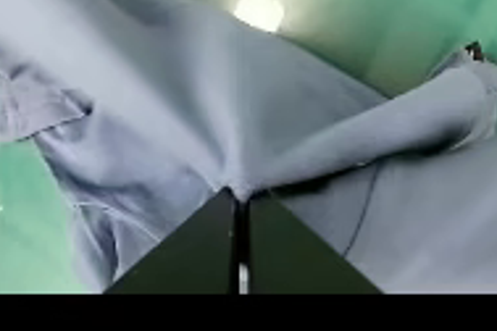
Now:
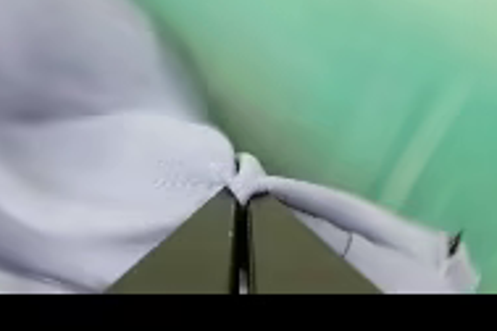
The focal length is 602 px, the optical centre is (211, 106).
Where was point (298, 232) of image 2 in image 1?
on the gripper
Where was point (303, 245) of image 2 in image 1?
on the gripper
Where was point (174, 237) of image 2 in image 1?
on the gripper
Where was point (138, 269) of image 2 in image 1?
on the gripper
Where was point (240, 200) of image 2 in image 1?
on the gripper
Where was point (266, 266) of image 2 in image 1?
on the gripper
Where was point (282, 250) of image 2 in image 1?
on the gripper
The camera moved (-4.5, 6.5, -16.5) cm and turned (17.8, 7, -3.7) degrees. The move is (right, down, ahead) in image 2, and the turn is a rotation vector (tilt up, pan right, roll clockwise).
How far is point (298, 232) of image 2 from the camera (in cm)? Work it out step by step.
Same point in image 1: it moves with the camera, so can't triangulate
Depth ≈ 12.9 cm
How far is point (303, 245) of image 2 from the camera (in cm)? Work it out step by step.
Same point in image 1: it moves with the camera, so can't triangulate
Depth ≈ 12.3 cm
